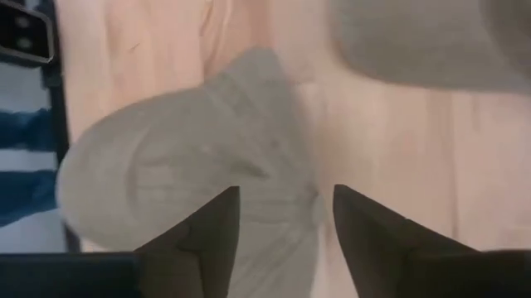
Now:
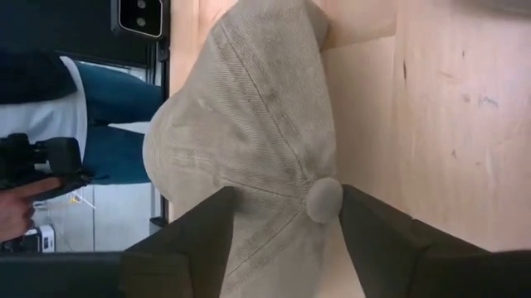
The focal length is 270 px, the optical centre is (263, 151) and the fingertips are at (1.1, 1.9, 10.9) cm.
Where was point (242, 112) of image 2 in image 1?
[254, 150]
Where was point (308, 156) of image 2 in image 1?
[307, 181]
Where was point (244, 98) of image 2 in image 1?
[256, 144]
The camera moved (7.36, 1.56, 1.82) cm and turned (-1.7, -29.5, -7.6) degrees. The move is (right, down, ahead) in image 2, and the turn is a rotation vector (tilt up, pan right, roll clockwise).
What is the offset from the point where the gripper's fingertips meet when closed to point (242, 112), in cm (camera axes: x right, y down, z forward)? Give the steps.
Match in image 1: (254, 150)
Lens distortion: small
Corrected for the turn = (254, 150) rotated by (1.7, 29.5, 7.6) degrees = (405, 150)
Parallax in x = 405 − 242 = 163 px
Pixels from centre = 405 − 263 = 142 px
Depth = (focal length × move right − pixels from centre × move ahead) / parallax = (270 × 7.36 − 142 × 1.82) / 163 = (1987.2 − 258.44) / 163 = 1728.76 / 163 = 10.6 cm
Right of the camera = (x − centre x) × depth / focal length = (242 − 263) × 10.6 / 270 = -0.8 cm
Down from the camera = (y − centre y) × depth / focal length = (112 − 151) × 10.6 / 270 = -1.5 cm
Offset = (right, down, depth) − fingertips = (-0.8, -1.5, 10.6) − (1.1, 1.9, 10.9) = (-1.9, -3.4, -0.3) cm
Between the fingers? no
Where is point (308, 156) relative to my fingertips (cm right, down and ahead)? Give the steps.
Match in image 1: (307, 181)
Lens distortion: small
Corrected for the turn = (307, 181) rotated by (1.7, 29.5, 7.6) degrees = (473, 197)
Parallax in x = 473 − 308 = 165 px
Pixels from centre = 473 − 263 = 210 px
Depth = (focal length × move right − pixels from centre × move ahead) / parallax = (270 × 7.36 − 210 × 1.82) / 165 = (1987.2 − 382.2) / 165 = 1605 / 165 = 9.7 cm
Right of the camera = (x − centre x) × depth / focal length = (308 − 263) × 9.7 / 270 = 1.6 cm
Down from the camera = (y − centre y) × depth / focal length = (156 − 151) × 9.7 / 270 = 0.2 cm
Offset = (right, down, depth) − fingertips = (1.6, 0.2, 9.7) − (1.1, 1.9, 10.9) = (0.5, -1.7, -1.2) cm
Between the fingers? no
